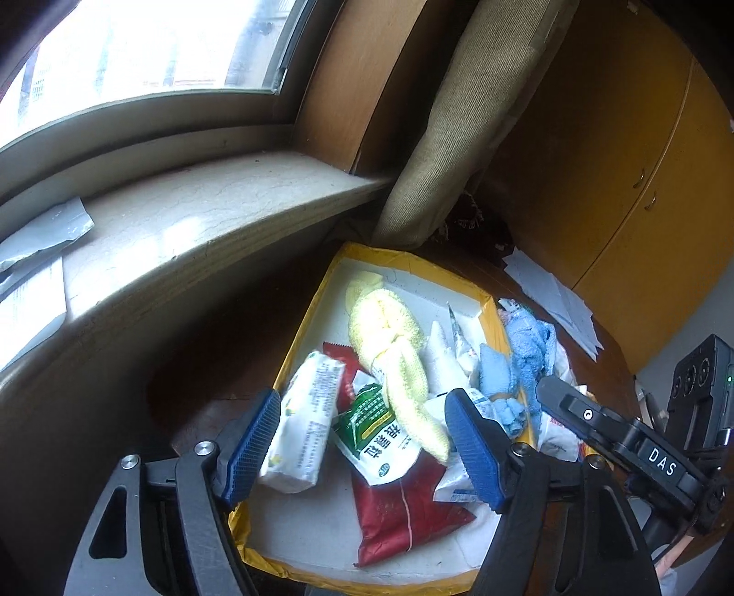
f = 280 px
Between the point at (x=518, y=270) and the point at (x=266, y=295), the object deeper in the scene is the point at (x=518, y=270).
For the point at (x=281, y=189) versus the point at (x=202, y=427), the deeper object is the point at (x=281, y=189).
The z-distance from the camera to the point at (x=373, y=146) is 10.8in.
